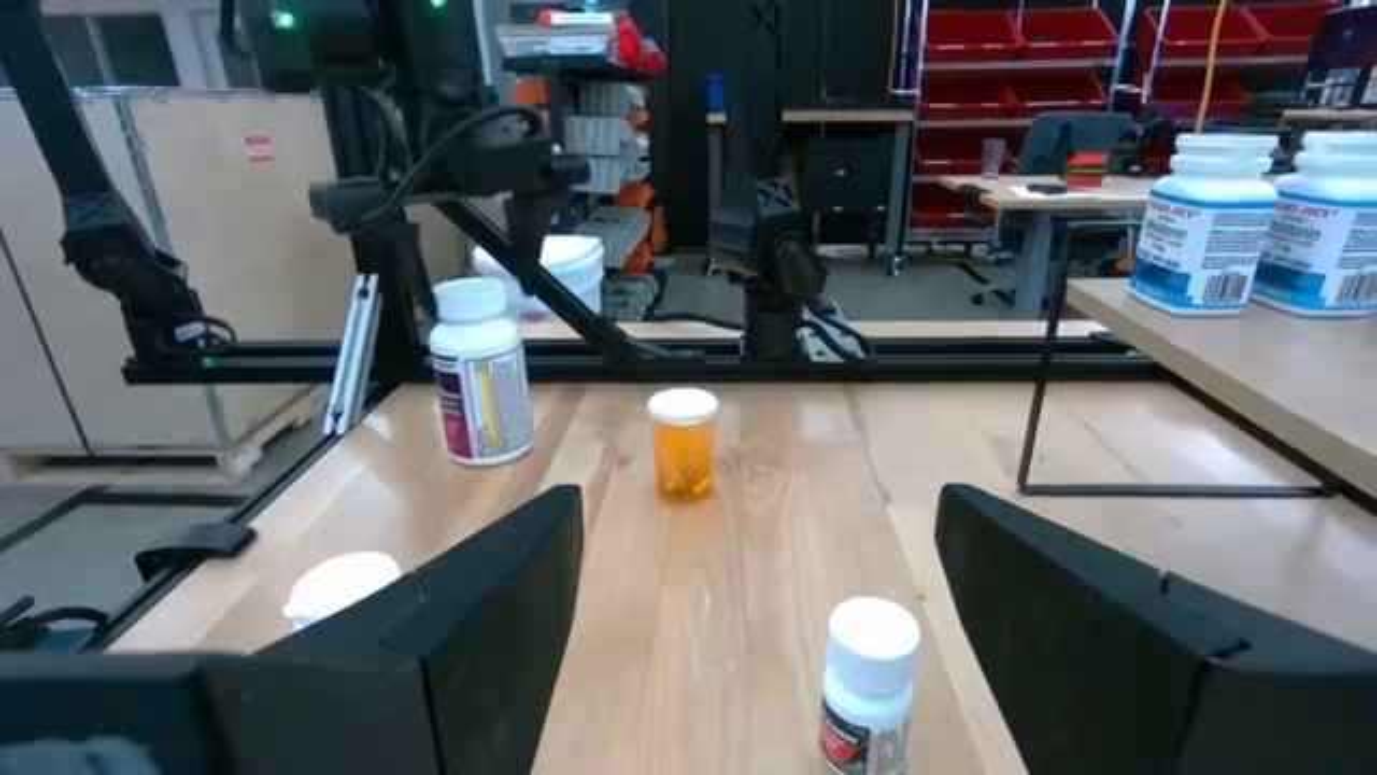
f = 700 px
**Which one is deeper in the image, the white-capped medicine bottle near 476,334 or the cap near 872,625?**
Farther: the white-capped medicine bottle

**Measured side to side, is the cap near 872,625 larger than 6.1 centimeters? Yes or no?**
no

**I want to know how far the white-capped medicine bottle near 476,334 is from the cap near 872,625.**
My estimate is 333 millimeters.

